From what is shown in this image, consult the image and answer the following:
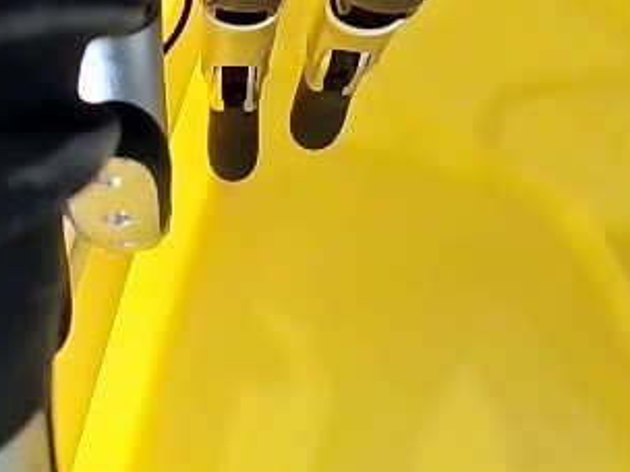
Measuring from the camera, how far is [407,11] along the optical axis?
12.6 centimetres

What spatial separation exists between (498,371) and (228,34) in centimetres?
18.9

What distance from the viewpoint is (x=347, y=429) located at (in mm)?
232

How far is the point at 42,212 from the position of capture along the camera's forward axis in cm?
5.4

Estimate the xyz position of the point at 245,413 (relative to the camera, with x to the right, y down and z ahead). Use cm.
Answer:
(-2.4, 5.9, 21.2)

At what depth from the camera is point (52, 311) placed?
0.06 metres

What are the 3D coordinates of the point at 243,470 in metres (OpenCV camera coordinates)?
(-0.024, 0.077, 0.210)

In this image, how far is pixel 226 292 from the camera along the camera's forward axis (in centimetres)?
20.7

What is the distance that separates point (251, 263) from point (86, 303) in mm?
62

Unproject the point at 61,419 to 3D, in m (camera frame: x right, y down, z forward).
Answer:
(-0.070, 0.051, 0.166)

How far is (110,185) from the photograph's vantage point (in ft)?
0.36

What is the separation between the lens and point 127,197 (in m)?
0.12

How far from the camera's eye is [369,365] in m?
0.24

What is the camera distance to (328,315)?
0.23 m

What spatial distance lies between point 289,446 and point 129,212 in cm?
12.9

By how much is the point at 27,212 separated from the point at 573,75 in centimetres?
30.1
